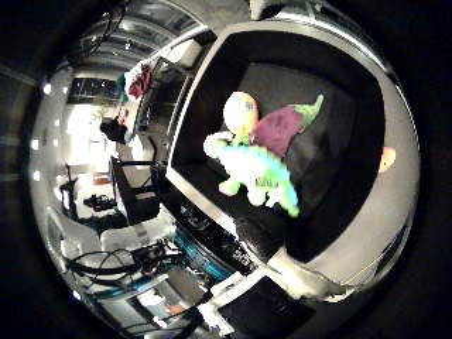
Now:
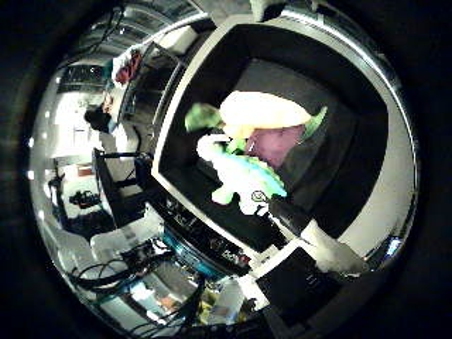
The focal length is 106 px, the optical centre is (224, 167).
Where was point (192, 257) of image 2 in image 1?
[203, 258]
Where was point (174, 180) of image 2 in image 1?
[185, 173]
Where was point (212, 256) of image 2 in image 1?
[222, 256]
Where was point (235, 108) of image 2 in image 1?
[235, 105]
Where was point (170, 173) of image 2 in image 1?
[181, 168]
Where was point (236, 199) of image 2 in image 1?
[244, 191]
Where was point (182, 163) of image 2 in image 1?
[193, 160]
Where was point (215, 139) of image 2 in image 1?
[220, 135]
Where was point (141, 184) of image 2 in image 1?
[157, 191]
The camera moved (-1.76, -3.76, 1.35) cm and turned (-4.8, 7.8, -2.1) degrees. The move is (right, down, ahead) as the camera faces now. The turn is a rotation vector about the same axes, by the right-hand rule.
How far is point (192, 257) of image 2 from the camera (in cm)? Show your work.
Same point in image 1: (203, 258)
Lens distortion: too large to triangulate
Depth by eye ≈ 34.6 cm
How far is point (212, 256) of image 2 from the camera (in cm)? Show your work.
Same point in image 1: (222, 256)
Lens distortion: too large to triangulate
Depth by eye ≈ 33.5 cm
